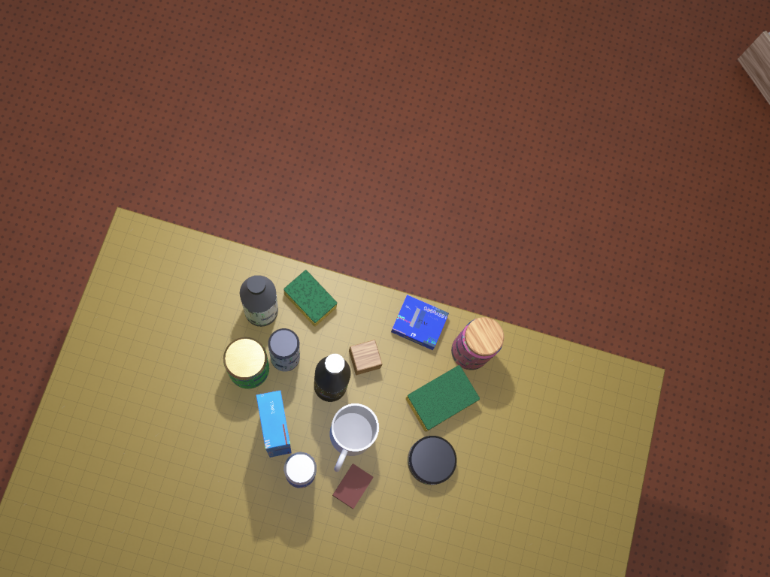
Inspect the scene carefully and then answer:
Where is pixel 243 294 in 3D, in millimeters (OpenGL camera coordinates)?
(-239, -10, -1475)

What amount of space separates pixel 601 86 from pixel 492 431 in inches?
52.95

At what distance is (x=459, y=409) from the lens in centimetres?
156.2

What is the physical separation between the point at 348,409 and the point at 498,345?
0.283 meters

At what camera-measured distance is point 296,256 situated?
7.640 feet

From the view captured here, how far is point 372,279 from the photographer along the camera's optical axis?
2.332 m

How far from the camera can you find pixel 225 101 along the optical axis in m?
2.426

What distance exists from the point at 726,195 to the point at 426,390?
53.73 inches

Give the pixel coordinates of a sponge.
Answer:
[442,398]

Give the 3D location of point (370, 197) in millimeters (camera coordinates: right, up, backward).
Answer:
(-40, 250, -2391)

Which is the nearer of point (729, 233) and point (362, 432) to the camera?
point (362, 432)

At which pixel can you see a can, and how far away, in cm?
(284, 349), 146.5 cm

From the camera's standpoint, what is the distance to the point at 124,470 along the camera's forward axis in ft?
4.988

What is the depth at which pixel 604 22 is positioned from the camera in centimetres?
260.1

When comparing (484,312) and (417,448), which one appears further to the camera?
(484,312)

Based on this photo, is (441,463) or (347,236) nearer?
(441,463)

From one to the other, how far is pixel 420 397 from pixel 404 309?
16.5 centimetres

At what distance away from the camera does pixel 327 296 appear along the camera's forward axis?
62.85 inches

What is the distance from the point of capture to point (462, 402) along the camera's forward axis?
1566mm
